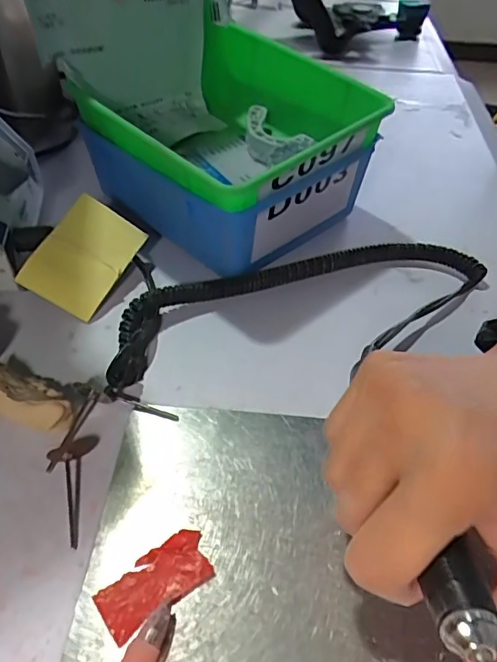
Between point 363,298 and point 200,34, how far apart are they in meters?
0.224

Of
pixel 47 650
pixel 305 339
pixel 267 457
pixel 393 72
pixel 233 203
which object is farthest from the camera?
pixel 393 72

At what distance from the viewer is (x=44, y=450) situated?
26.0cm

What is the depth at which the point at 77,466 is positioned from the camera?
0.258 m

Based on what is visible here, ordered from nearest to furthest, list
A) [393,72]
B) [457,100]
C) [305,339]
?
[305,339] → [457,100] → [393,72]

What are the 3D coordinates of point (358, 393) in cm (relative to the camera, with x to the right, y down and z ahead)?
(4.2, 2.4, 20.1)

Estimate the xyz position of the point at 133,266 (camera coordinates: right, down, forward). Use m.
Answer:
(-0.075, -0.042, 0.346)

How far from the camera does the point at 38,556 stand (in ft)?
0.753

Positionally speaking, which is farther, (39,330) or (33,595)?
(39,330)

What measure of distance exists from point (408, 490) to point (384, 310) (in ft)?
0.679

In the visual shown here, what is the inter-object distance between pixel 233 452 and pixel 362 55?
53.6 centimetres

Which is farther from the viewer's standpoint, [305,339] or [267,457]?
[305,339]

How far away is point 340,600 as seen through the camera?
0.218 metres

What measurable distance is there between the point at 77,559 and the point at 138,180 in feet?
0.759

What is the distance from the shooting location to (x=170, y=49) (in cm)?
38.1

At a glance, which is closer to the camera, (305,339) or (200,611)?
(200,611)

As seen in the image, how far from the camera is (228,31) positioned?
39.8 centimetres

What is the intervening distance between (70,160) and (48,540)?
13.03 inches

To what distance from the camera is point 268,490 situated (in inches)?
9.84

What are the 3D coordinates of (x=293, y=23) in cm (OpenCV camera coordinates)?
(5.4, -37.1, 63.7)

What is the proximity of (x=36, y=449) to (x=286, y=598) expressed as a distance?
0.138 m

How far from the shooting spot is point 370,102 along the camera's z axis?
354mm

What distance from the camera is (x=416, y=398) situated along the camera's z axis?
0.565 feet
